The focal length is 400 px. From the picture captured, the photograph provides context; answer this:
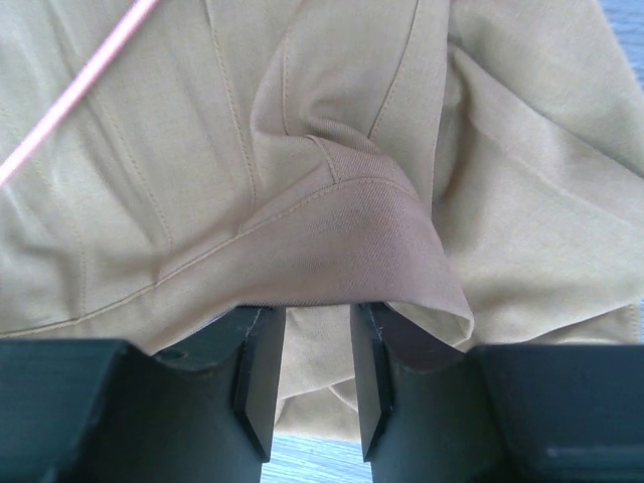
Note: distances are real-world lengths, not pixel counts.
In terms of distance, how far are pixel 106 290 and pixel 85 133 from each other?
62 mm

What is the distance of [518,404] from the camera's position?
0.031 metres

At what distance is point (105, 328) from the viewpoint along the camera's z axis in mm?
150

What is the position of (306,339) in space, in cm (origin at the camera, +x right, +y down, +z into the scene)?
(-0.8, 4.5, 18.2)

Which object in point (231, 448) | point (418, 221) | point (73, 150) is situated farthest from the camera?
point (73, 150)

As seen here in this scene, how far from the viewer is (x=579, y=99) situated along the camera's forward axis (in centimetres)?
14.1

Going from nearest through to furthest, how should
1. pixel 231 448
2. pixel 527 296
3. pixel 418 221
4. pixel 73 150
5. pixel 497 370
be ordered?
pixel 497 370 → pixel 231 448 → pixel 418 221 → pixel 73 150 → pixel 527 296

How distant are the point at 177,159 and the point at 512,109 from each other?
5.08 inches

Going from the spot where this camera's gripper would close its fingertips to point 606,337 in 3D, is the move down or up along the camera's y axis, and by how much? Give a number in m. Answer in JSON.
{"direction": "down", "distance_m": 0.030}

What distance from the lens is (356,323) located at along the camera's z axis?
0.382 ft

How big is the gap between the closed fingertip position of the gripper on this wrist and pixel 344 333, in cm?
4.0

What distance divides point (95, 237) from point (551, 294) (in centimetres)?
19.7

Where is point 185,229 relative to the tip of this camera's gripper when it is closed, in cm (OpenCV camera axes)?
(-5.3, -2.2, 0.9)

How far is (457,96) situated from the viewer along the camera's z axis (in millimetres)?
149

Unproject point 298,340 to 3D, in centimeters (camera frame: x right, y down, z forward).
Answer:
(-1.2, 4.6, 18.2)

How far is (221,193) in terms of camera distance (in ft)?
0.517

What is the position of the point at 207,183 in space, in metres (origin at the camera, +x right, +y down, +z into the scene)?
(-0.046, -0.023, 0.157)

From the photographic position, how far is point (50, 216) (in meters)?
0.162

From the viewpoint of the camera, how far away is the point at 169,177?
0.513 feet

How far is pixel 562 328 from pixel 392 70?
14.5cm

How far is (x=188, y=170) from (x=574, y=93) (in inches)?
5.79

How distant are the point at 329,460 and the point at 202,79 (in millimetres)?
227

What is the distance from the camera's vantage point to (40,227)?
163 mm

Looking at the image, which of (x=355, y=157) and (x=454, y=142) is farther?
(x=454, y=142)

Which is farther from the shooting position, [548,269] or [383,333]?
[548,269]

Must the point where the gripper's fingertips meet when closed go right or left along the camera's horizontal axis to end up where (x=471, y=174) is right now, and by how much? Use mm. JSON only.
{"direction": "right", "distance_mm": 61}

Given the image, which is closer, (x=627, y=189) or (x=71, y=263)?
(x=627, y=189)
